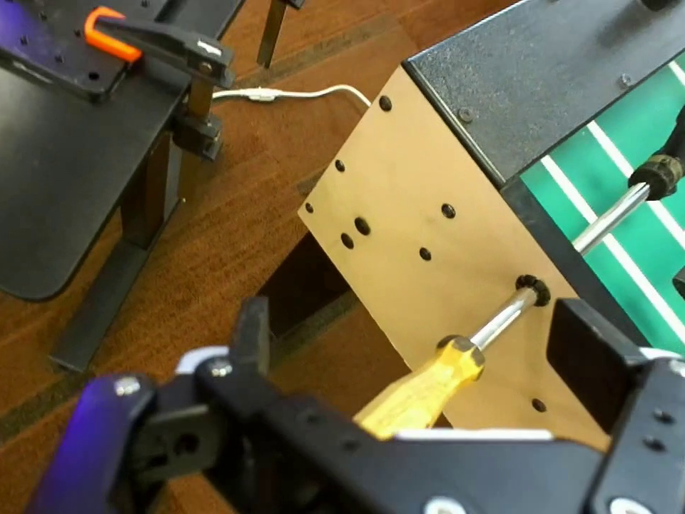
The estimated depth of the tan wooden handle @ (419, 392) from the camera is 34 cm.
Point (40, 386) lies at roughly 98 cm from the camera.
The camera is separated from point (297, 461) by 8 cm.
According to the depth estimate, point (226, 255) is 127 cm from the camera.
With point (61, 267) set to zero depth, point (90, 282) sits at 74 cm.
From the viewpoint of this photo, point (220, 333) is 121 cm away.
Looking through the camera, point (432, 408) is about 34 cm away.
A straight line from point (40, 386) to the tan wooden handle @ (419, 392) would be 92 cm long.
